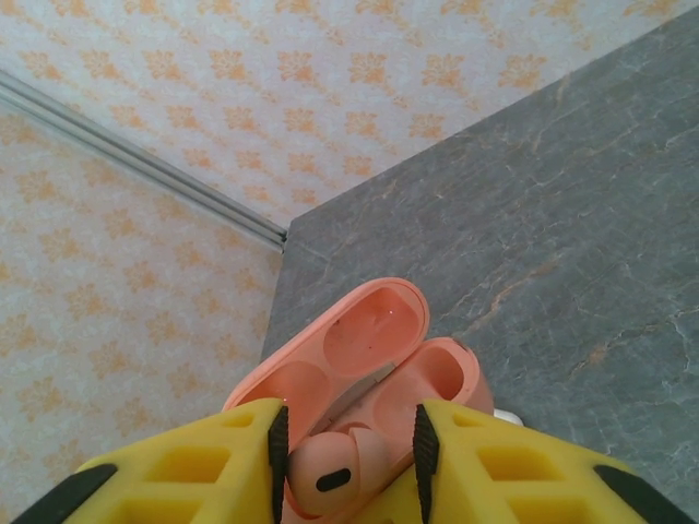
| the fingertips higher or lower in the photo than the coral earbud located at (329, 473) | Higher |
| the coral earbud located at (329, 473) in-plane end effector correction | Left by 0.6 cm, down by 0.8 cm |
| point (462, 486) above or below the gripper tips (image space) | Below |
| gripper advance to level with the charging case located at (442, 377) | 1.4 cm |
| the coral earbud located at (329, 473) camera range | 9.0 cm |
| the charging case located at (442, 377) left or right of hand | Right |
